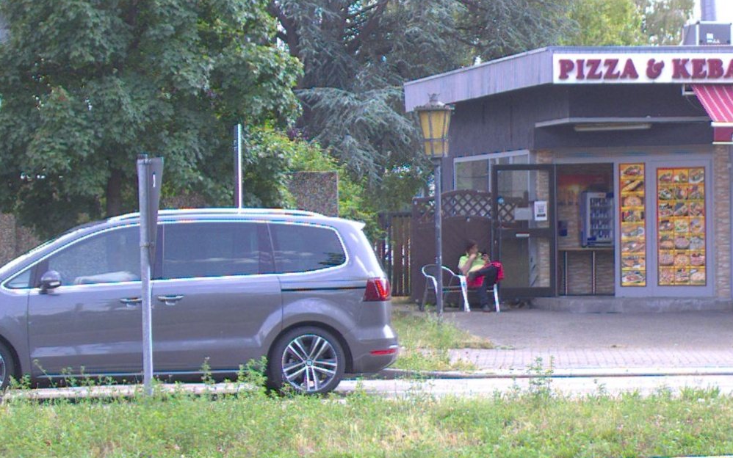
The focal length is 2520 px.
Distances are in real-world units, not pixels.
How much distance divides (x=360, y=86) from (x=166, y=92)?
27.9 metres

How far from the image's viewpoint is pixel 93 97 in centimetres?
3215

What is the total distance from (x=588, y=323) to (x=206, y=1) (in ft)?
24.8

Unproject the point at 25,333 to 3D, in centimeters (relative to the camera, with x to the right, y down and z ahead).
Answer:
(-295, 90, 2185)

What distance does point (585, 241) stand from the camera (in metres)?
40.9

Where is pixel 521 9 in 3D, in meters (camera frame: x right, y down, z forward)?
(3.89, -5.51, 63.44)

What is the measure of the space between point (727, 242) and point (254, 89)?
8941 mm

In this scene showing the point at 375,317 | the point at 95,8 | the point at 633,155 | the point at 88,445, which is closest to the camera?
the point at 88,445

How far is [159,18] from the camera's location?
34.6m

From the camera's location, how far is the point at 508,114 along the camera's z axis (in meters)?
42.6

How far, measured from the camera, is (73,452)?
50.8 feet

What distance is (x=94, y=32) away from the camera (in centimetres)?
3238

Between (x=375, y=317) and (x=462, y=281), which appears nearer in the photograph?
(x=375, y=317)

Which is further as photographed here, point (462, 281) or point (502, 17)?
point (502, 17)

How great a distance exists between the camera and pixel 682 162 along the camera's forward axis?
38.9 m

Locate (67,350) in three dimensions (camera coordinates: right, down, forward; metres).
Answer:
(-2.60, 1.05, 21.95)

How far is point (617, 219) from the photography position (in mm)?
40754

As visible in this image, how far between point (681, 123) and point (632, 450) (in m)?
22.8

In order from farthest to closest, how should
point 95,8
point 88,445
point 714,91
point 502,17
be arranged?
point 502,17 → point 714,91 → point 95,8 → point 88,445

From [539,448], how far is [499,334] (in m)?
17.6

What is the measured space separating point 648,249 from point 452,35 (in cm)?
2432

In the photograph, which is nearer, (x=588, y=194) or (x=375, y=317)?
(x=375, y=317)

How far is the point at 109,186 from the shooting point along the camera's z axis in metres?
32.5
